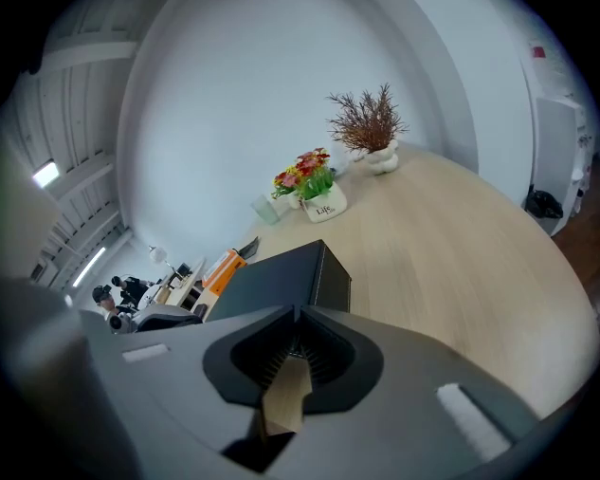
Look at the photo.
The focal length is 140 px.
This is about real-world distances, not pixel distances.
point-to-point distance pixel x=423, y=251–pixel x=385, y=183: 10 in
true distance pixel x=360, y=211 to pixel x=172, y=180: 66 in
pixel x=172, y=180 depth from viewpoint: 43 in
sensor-to-pixel x=423, y=251 distance: 7 in
farther from viewpoint pixel x=396, y=321 vs pixel x=332, y=162: Pixel x=332, y=162
